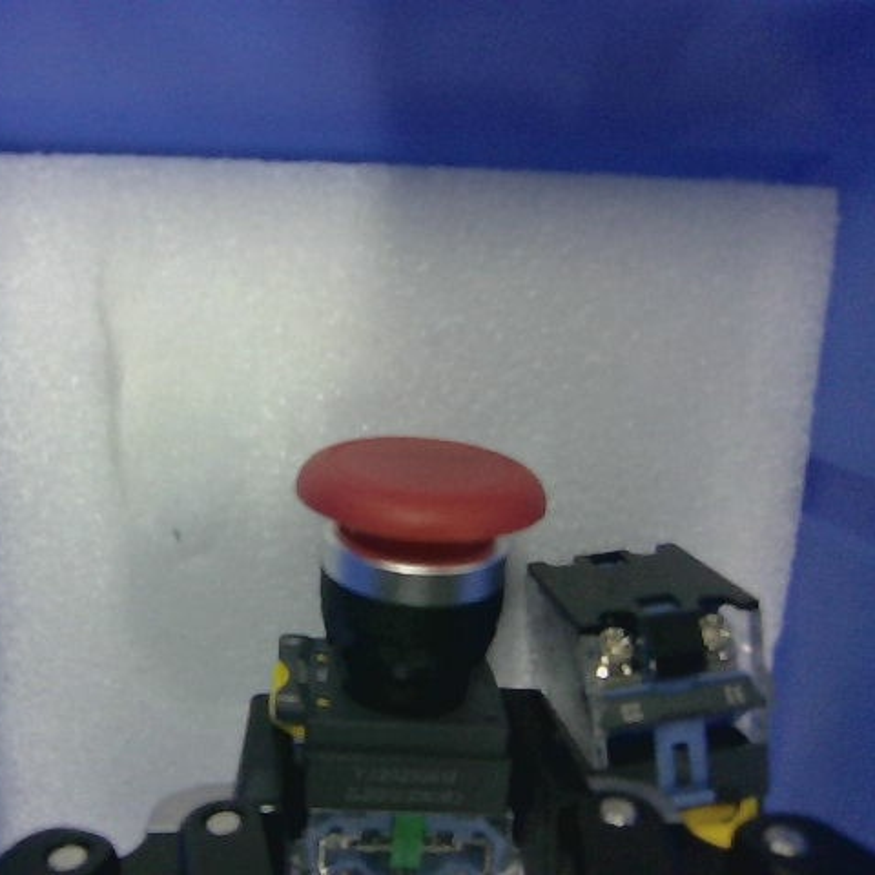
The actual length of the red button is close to 3.9 cm.
